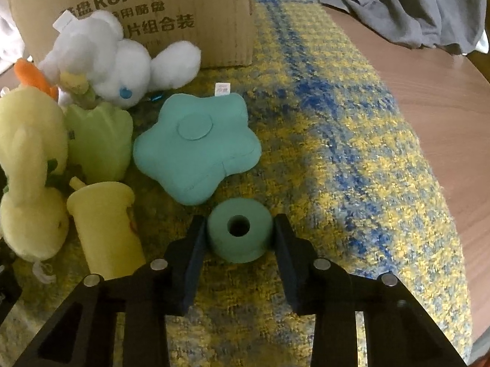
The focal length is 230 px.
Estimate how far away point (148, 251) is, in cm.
11.9
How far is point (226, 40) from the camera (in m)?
0.177
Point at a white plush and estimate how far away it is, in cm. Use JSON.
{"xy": [91, 47], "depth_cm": 10.4}
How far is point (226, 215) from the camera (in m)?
0.116
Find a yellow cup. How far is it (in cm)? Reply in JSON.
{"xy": [99, 209], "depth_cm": 9.6}
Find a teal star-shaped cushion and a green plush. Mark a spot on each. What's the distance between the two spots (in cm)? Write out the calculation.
Teal star-shaped cushion: pixel (199, 142), depth ≈ 13.0 cm
Green plush: pixel (99, 145), depth ≈ 11.4 cm
Offset across the image ≈ 5.7 cm
Depth offset = 13.0 - 11.4 = 1.6 cm
Distance = √(offset across the image² + depth offset²) = √(5.7² + 1.6²) = 5.9 cm
